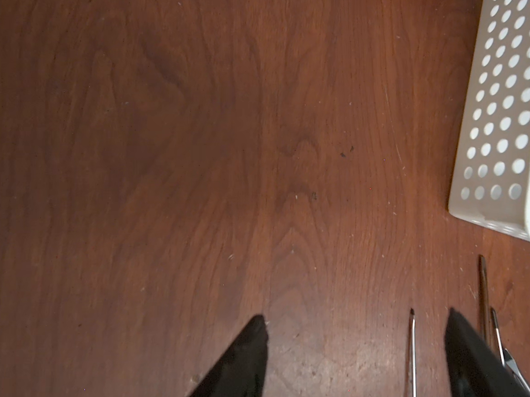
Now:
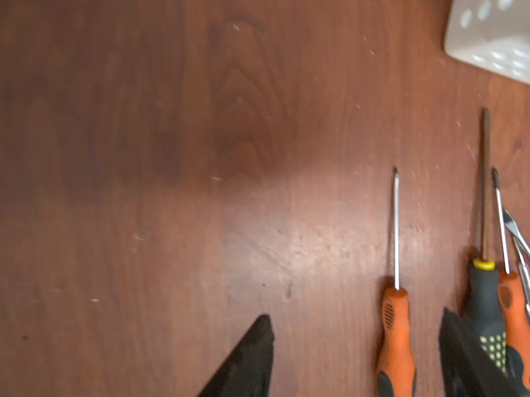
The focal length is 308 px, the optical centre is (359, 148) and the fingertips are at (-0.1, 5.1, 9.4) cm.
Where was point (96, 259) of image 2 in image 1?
out of view
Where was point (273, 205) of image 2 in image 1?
[310, 346]
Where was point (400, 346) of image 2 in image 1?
out of view
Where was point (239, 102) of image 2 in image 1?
[292, 255]
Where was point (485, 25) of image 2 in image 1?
[481, 204]
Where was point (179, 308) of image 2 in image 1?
out of view
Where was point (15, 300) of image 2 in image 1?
out of view
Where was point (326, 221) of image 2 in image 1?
[354, 361]
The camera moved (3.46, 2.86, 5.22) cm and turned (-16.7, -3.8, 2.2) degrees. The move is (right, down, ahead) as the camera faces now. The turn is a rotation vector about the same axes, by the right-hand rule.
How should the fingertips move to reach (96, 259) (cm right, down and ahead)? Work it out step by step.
Match in image 1: out of view, so can't triangulate
Depth ≈ 15.3 cm
Right of the camera ≈ -13.1 cm
Down from the camera ≈ 5.2 cm
From the fingertips = (right, down, depth) - fingertips = (-13.1, 5.2, 15.3) - (-0.1, 5.1, 9.4) = (-13.0, 0.1, 5.9) cm
Between the fingers? no
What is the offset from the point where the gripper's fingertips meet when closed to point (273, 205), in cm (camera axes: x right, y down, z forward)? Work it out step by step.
Match in image 1: (310, 346)
Lens distortion: small
Corrected for the turn = (310, 346) rotated by (16.7, 3.8, -2.2) degrees = (341, 237)
Parallax in x = 341 - 273 = 68 px
Pixels from centre = 341 - 359 = -18 px
Depth = (focal length × move right - pixels from centre × move ahead) / parallax = (308 × 3.46 - (-18) × 5.22) / 68 = (1065.68 - (-93.96)) / 68 = 1159.64 / 68 = 17.1 cm
Right of the camera ≈ -4.8 cm
Down from the camera ≈ 2.9 cm
From the fingertips = (right, down, depth) - fingertips = (-4.8, 2.9, 17.1) - (-0.1, 5.1, 9.4) = (-4.7, -2.2, 7.7) cm
Between the fingers? no
